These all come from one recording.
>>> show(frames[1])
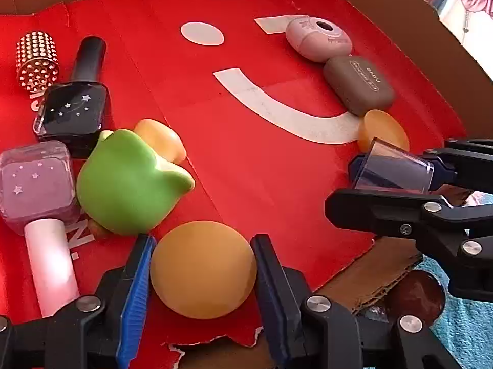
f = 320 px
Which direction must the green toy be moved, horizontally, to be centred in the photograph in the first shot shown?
Right.

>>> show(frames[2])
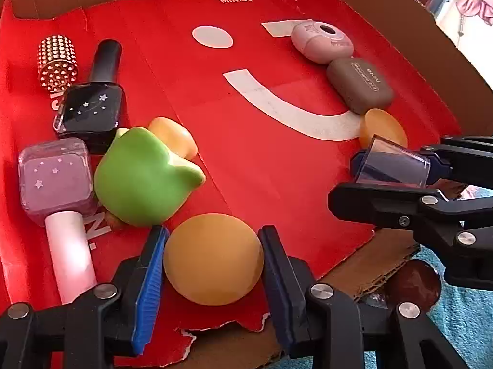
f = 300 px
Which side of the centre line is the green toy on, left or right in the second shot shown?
Left.

